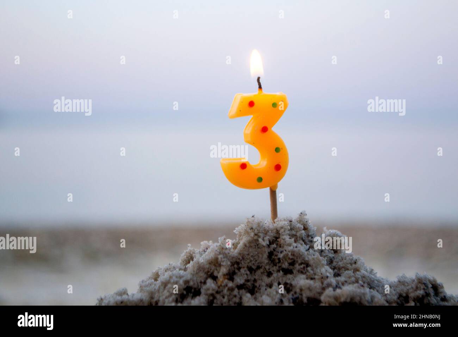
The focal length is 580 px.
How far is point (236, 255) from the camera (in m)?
0.237
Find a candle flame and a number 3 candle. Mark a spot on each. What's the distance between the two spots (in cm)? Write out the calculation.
Candle flame: at (256, 64), depth ≈ 25.6 cm
Number 3 candle: at (259, 139), depth ≈ 25.4 cm
Gap across the image ≈ 3.3 cm
Depth gap = 25.6 − 25.4 = 0.2 cm
Straight-line distance = √(gap across the image² + depth gap²) = √(3.3² + 0.2²) = 3.3 cm
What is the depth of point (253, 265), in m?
0.236
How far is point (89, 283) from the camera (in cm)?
33.6
